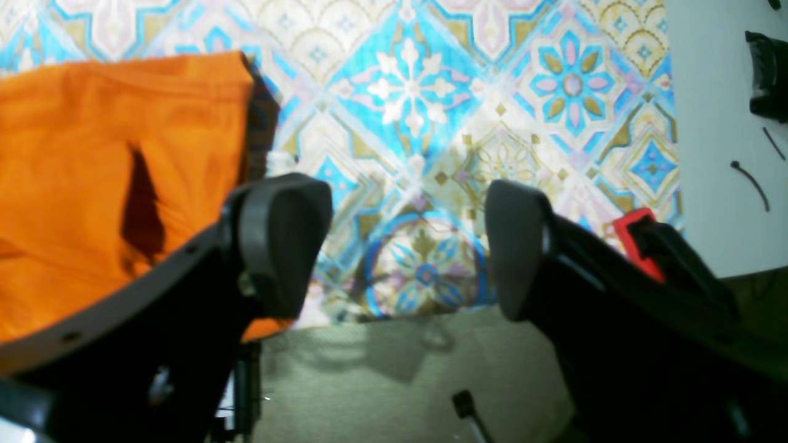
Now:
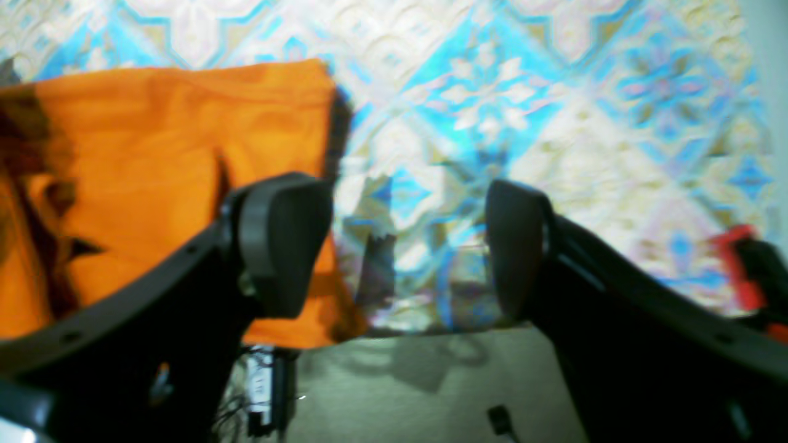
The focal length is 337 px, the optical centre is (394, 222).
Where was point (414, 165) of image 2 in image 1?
[341, 159]
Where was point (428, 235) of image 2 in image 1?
[355, 227]
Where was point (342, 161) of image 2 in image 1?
[269, 156]
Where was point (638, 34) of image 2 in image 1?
[553, 33]
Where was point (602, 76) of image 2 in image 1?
[519, 72]
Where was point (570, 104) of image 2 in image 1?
[489, 98]
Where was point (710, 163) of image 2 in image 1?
[613, 154]
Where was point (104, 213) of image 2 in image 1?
[18, 210]
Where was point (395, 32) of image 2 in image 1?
[320, 26]
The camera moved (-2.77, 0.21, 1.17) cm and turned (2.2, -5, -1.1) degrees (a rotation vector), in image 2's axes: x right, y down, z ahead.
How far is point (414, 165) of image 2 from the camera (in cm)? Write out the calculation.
Match in image 1: (341, 159)
Lens distortion: small
Without the rotation = (341, 159) rotated by (-2.2, 5, 1.1) degrees = (372, 172)
Disparity in x = 372 − 414 = -42 px
Pixels from centre = 372 − 394 = -22 px
Depth = (focal length × move right − pixels from centre × move ahead) / disparity = (337 × (-2.77) − (-22) × 1.17) / (-42) = (-933.49 − (-25.74)) / (-42) = -907.75 / (-42) = 21.6 cm
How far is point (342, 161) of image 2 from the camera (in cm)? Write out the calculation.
Match in image 1: (269, 156)
Lens distortion: small
Without the rotation = (269, 156) rotated by (-2.2, 5, 1.1) degrees = (303, 169)
Disparity in x = 303 − 342 = -39 px
Pixels from centre = 303 − 394 = -91 px
Depth = (focal length × move right − pixels from centre × move ahead) / disparity = (337 × (-2.77) − (-91) × 1.17) / (-39) = (-933.49 − (-106.47)) / (-39) = -827.02 / (-39) = 21.2 cm
